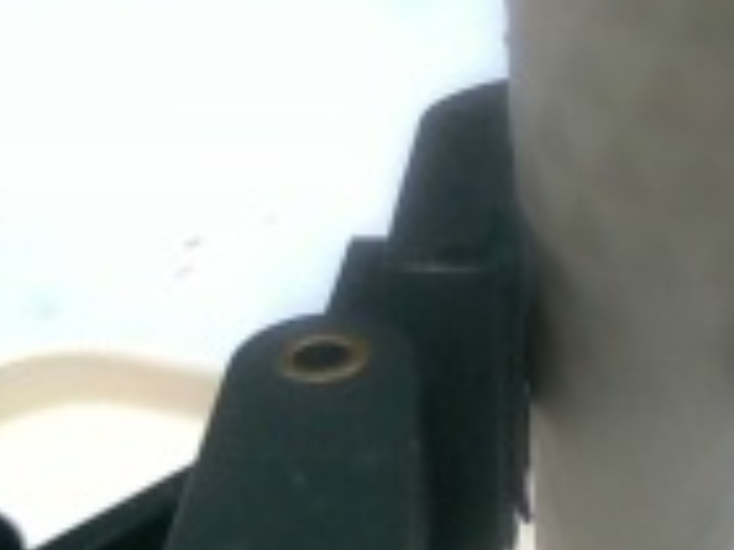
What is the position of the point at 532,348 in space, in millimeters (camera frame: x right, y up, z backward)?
(13, -6, -92)

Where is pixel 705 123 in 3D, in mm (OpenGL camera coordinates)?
(22, 10, -70)

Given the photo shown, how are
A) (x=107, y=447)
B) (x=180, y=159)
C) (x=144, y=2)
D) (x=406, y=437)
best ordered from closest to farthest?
(x=406, y=437)
(x=107, y=447)
(x=180, y=159)
(x=144, y=2)

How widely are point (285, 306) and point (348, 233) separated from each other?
0.124ft

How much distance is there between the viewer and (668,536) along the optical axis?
9.6cm

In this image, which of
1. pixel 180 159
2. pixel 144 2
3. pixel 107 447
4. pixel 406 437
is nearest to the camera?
pixel 406 437

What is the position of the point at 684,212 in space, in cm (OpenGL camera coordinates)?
(2.1, 0.4, -7.5)

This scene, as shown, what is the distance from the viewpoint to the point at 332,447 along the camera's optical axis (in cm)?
6.6

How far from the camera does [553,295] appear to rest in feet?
0.282

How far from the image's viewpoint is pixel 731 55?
6.7cm

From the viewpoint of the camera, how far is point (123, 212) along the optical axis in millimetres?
339

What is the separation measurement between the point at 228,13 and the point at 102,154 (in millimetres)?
105

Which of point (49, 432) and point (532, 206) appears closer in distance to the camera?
point (532, 206)

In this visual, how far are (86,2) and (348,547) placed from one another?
16.12 inches

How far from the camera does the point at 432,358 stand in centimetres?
7.9

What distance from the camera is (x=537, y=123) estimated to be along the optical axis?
7.8 cm

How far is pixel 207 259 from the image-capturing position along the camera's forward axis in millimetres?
325

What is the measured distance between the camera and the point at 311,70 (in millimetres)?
410

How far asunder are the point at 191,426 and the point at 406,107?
159mm

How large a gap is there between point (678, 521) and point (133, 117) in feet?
1.016

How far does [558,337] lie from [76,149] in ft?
0.973

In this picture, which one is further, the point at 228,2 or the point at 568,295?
the point at 228,2

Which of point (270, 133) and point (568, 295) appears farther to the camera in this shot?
point (270, 133)
